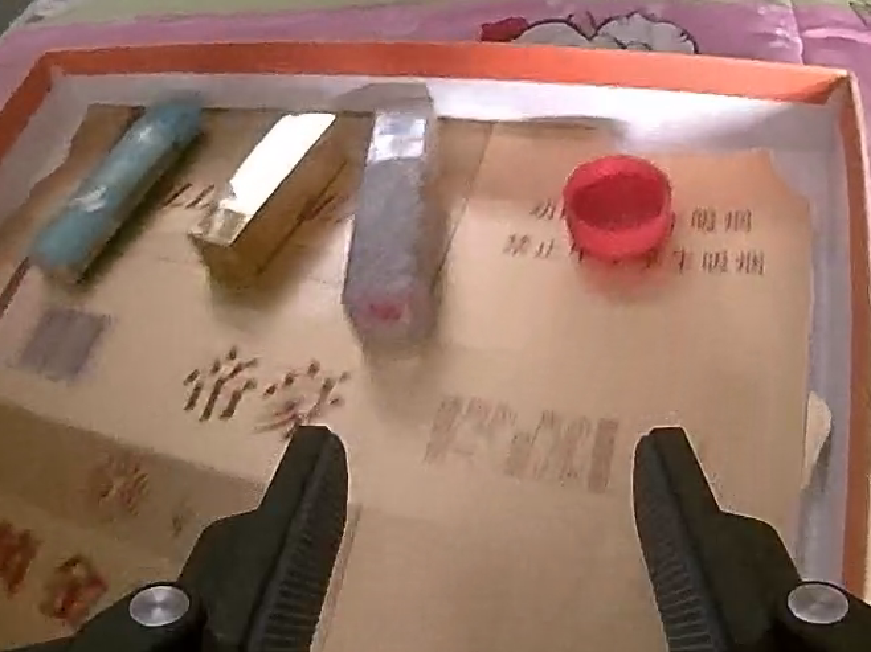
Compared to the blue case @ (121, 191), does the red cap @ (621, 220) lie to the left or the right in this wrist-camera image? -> right
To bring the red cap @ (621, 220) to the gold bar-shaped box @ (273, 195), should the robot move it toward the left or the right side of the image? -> left
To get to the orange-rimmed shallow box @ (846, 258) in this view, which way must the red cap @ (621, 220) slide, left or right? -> right
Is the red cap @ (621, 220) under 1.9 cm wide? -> no
